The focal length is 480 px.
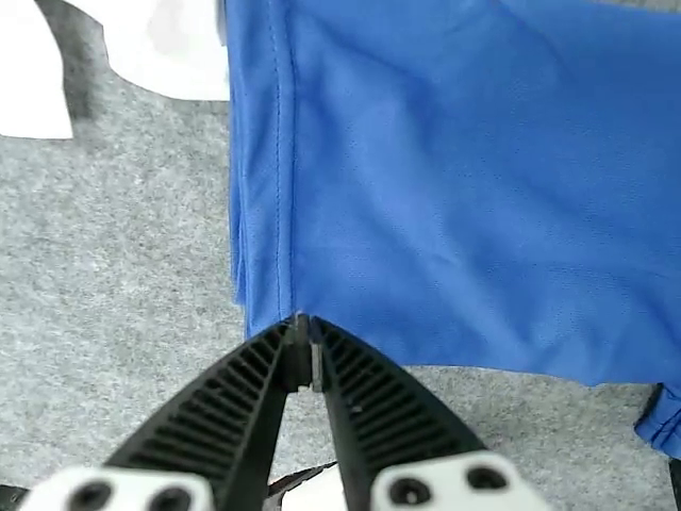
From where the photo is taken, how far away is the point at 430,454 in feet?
0.269

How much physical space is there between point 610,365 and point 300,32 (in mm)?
210

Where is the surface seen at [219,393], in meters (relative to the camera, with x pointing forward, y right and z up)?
(0.098, -0.022, -0.029)

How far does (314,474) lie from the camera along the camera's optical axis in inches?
10.65

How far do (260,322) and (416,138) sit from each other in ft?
0.349

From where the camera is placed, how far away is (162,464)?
0.082 meters

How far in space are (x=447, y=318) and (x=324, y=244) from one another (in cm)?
6.9

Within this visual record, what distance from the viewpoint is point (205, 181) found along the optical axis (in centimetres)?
19.2

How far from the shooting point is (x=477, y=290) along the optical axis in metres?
0.218

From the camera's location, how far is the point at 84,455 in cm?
26.7

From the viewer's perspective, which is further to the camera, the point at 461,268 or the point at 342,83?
the point at 461,268

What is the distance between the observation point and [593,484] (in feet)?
0.925

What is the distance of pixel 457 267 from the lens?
213mm

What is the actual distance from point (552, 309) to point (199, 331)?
6.45 inches

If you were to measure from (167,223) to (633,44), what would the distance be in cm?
18.7

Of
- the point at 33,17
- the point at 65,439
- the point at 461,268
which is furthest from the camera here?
the point at 65,439

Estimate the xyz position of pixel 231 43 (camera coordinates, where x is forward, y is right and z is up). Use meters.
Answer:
(0.166, -0.033, 0.071)

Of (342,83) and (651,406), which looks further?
(651,406)

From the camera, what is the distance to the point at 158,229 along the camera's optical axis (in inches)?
7.95

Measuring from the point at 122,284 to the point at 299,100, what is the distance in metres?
0.113

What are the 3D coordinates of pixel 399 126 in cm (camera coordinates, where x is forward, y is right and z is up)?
(18.3, 2.7, 4.7)

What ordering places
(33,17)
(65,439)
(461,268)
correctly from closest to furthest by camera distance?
1. (33,17)
2. (461,268)
3. (65,439)

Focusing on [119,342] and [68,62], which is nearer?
[68,62]
